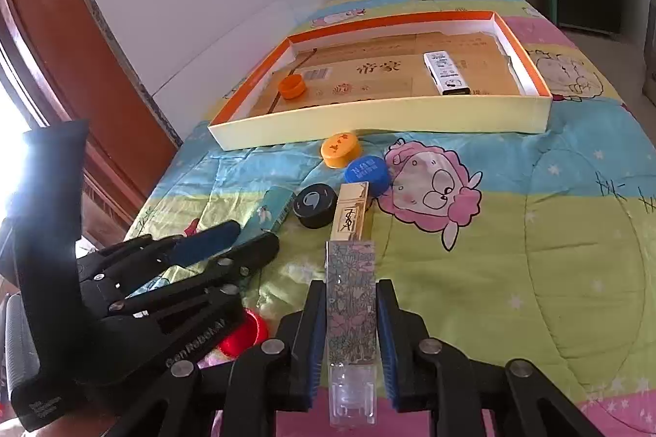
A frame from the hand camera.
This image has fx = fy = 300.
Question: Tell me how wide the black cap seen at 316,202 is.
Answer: 2.9 cm

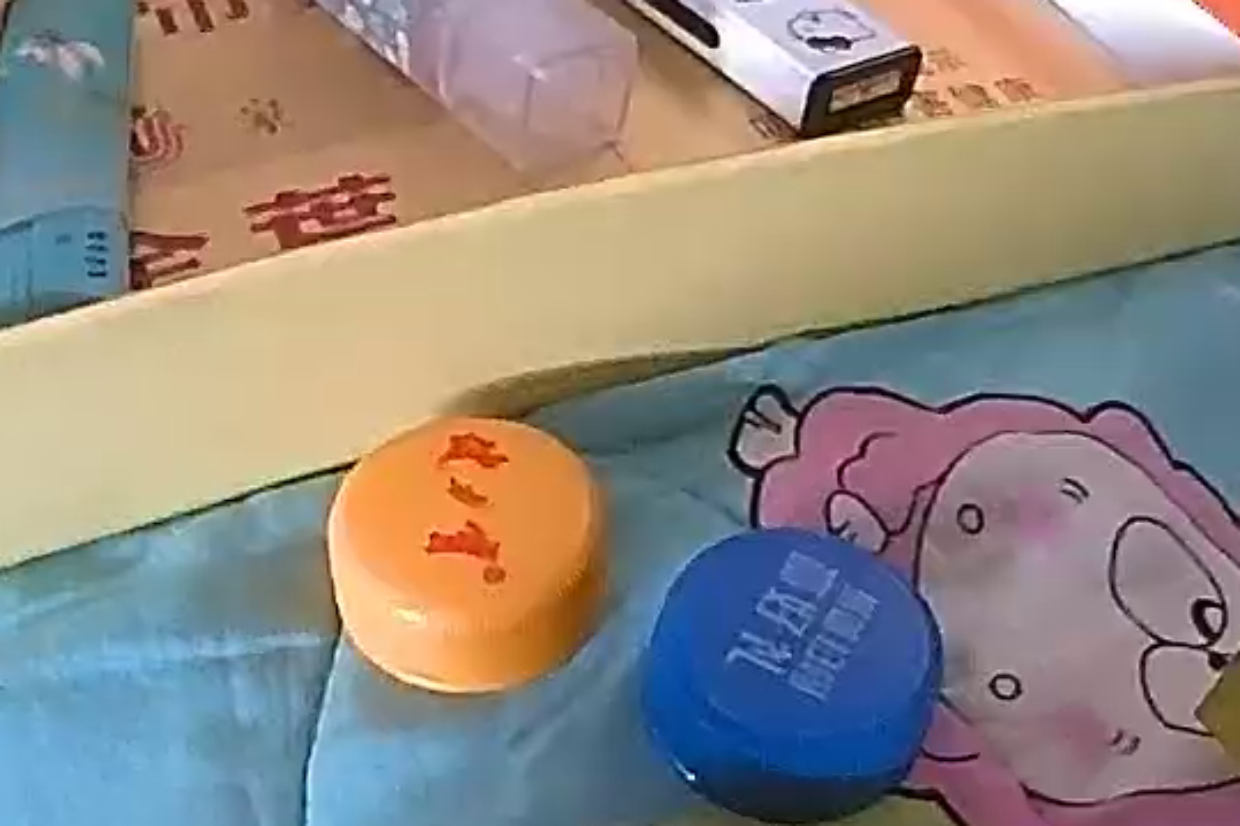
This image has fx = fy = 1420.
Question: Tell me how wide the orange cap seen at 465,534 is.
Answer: 2.9 cm

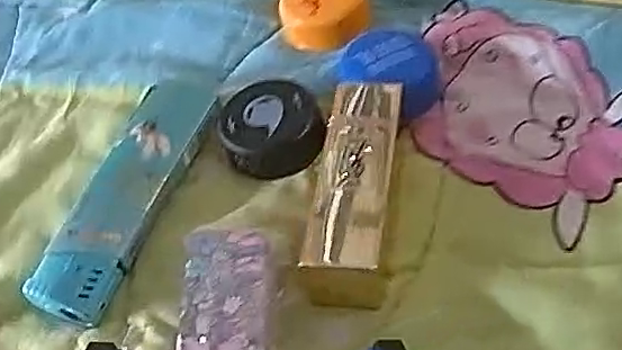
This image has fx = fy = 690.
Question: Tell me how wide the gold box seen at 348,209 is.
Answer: 1.9 cm

